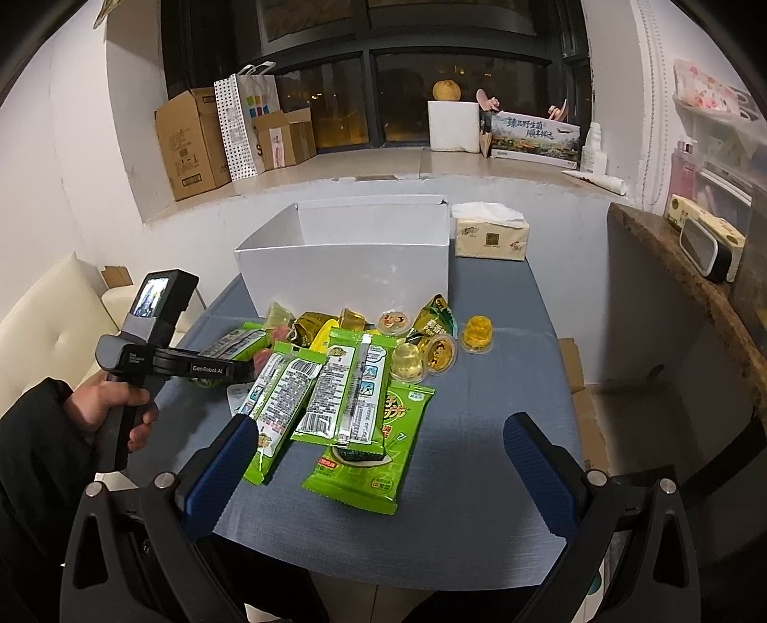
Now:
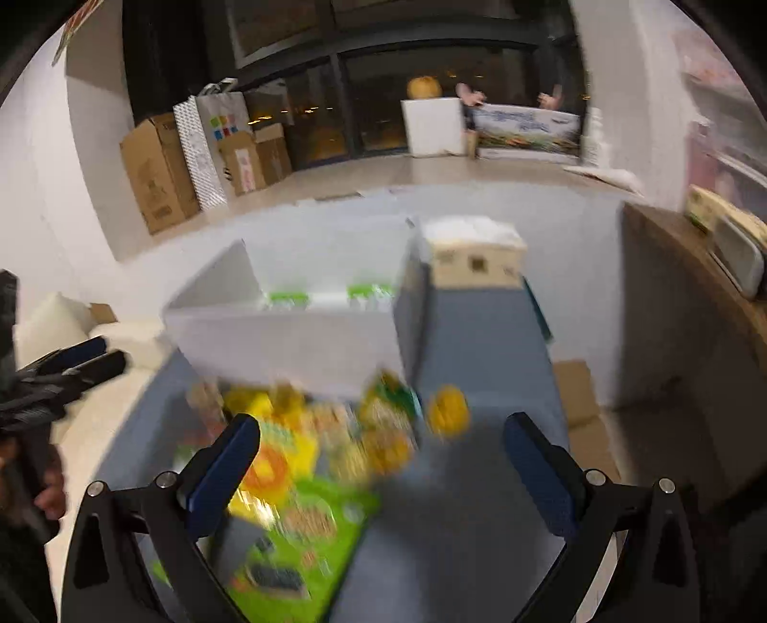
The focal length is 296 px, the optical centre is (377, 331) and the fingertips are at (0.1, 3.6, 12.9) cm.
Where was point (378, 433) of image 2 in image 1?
[430, 338]
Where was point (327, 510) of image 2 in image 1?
[395, 395]
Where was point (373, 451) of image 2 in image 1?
[427, 351]
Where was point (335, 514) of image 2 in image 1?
[403, 397]
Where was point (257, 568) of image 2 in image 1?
[342, 450]
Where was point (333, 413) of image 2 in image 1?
[400, 317]
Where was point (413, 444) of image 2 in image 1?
[455, 350]
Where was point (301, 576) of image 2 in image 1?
[380, 448]
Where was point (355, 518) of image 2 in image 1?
[419, 398]
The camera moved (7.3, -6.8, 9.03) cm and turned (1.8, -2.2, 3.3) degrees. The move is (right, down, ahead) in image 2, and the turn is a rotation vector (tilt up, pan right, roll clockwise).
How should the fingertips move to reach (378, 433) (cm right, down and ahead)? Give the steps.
In image 1: (430, 338)
Lens distortion: small
Without the rotation = (430, 338) rotated by (-1.8, 2.2, -3.3) degrees = (442, 344)
Parallax in y = 344 − 433 = -89 px
Pixels from centre = 344 − 331 = 13 px
Depth = (focal length × move down − pixels from centre × move ahead) ÷ parallax = (296 × (-6.8) − 13 × 9.03) ÷ (-89) = (-2012.8 − 117.39) ÷ (-89) = -2130.19 ÷ (-89) = 23.9 cm
Right of the camera ≈ 0.1 cm
Down from the camera ≈ 8.6 cm
From the fingertips = (right, down, depth) − fingertips = (0.1, 8.6, 23.9) − (0.1, 3.6, 12.9) = (0.0, 5.0, 11.0) cm
Would the fingertips close on that exact spot? no
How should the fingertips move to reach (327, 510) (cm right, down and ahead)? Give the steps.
In image 1: (395, 395)
Lens distortion: too large to triangulate
Depth by eye ≈ 20.1 cm
Right of the camera ≈ -4.0 cm
Down from the camera ≈ 14.2 cm
From the fingertips = (right, down, depth) − fingertips = (-4.0, 14.2, 20.1) − (0.1, 3.6, 12.9) = (-4.1, 10.6, 7.2) cm
Would the fingertips close on that exact spot? no
